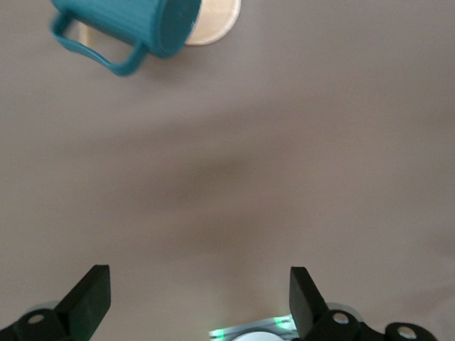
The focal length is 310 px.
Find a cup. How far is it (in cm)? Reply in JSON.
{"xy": [144, 5], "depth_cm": 25.9}
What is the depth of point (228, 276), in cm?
61.8
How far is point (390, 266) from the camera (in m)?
0.656
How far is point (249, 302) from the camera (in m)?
0.644
